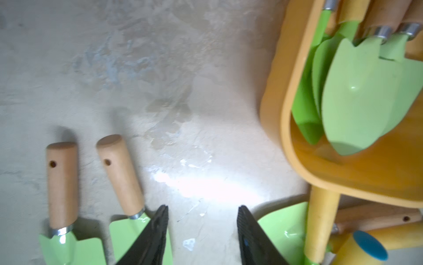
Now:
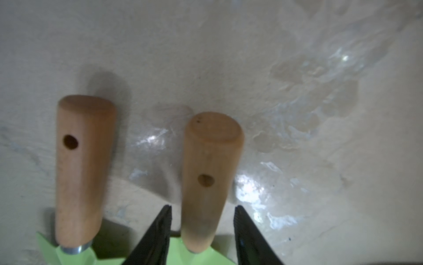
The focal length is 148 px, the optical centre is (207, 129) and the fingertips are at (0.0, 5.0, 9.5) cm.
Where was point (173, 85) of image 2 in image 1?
[103, 127]
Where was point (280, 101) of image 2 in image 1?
[156, 121]
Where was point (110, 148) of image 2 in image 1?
[74, 165]
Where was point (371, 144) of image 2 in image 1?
[211, 130]
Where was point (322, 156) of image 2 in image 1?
[190, 143]
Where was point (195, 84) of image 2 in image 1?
[113, 124]
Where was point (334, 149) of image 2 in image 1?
[194, 138]
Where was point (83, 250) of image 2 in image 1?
[66, 233]
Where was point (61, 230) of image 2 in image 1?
[52, 216]
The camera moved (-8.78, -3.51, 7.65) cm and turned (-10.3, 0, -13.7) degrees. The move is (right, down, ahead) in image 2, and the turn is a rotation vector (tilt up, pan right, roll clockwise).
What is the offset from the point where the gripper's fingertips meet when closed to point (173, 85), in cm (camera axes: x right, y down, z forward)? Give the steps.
Same point in image 1: (103, 127)
Lens distortion: small
With the camera's turn undone = (103, 127) rotated by (10.3, 0, 13.7) degrees = (106, 75)
Disparity in x = 106 - 173 = -67 px
Pixels from centre = 106 - 207 = -101 px
Depth = (focal length * move right - pixels from centre * move ahead) / disparity = (148 * (-8.78) - (-101) * 7.65) / (-67) = (-1299.44 - (-772.65)) / (-67) = -526.79 / (-67) = 7.9 cm
Right of the camera = (x - centre x) * depth / focal length = (173 - 207) * 7.9 / 148 = -1.8 cm
Down from the camera = (y - centre y) * depth / focal length = (85 - 129) * 7.9 / 148 = -2.3 cm
Offset = (right, down, depth) - fingertips = (-1.8, -2.3, 7.9) - (0.0, 5.0, 9.5) = (-1.8, -7.3, -1.6) cm
Would closing now pinch that exact spot? no
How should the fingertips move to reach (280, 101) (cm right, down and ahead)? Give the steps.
Same point in image 1: (156, 121)
Lens distortion: small
With the camera's turn undone = (156, 121) rotated by (10.3, 0, 13.7) degrees = (161, 82)
Disparity in x = 161 - 280 = -119 px
Pixels from centre = 161 - 207 = -46 px
Depth = (focal length * move right - pixels from centre * move ahead) / disparity = (148 * (-8.78) - (-46) * 7.65) / (-119) = (-1299.44 - (-351.9)) / (-119) = -947.54 / (-119) = 8.0 cm
Right of the camera = (x - centre x) * depth / focal length = (280 - 207) * 8.0 / 148 = 3.9 cm
Down from the camera = (y - centre y) * depth / focal length = (101 - 129) * 8.0 / 148 = -1.5 cm
Offset = (right, down, depth) - fingertips = (3.9, -1.5, 8.0) - (0.0, 5.0, 9.5) = (3.9, -6.5, -1.5) cm
Would closing now pinch that exact spot? no
